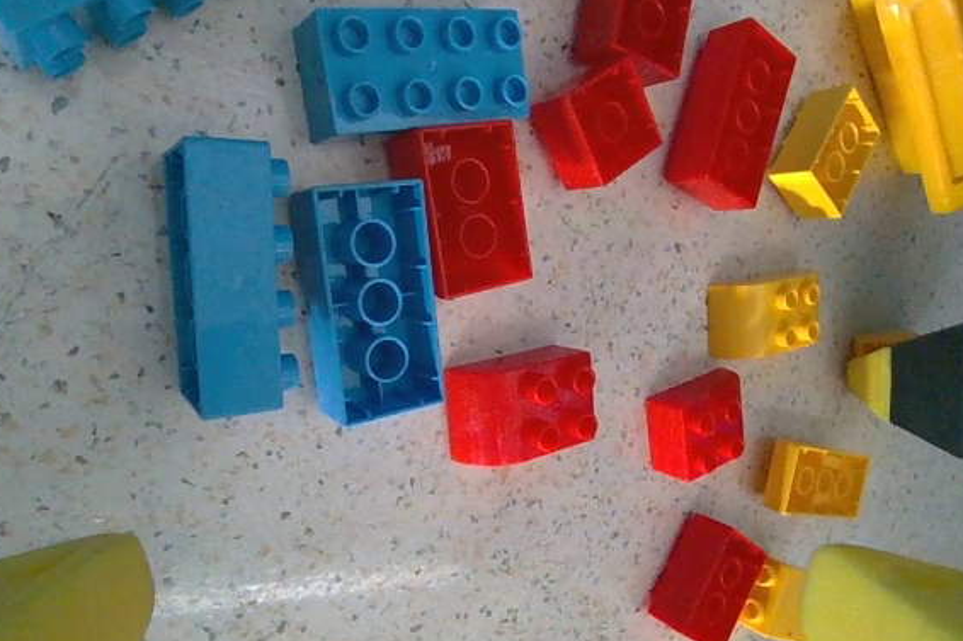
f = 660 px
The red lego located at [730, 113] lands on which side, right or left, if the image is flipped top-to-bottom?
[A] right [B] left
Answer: [A] right
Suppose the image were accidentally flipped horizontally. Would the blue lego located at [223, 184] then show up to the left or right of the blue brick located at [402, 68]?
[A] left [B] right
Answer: [B] right
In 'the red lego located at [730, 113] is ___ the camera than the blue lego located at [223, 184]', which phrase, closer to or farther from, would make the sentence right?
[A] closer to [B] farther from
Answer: [B] farther from
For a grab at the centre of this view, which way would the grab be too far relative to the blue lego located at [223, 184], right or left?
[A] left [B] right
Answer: [B] right
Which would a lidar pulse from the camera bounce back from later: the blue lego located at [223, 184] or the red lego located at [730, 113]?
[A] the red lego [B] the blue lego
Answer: [A] the red lego
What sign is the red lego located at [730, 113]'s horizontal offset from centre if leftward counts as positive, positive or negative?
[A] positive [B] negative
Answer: [B] negative
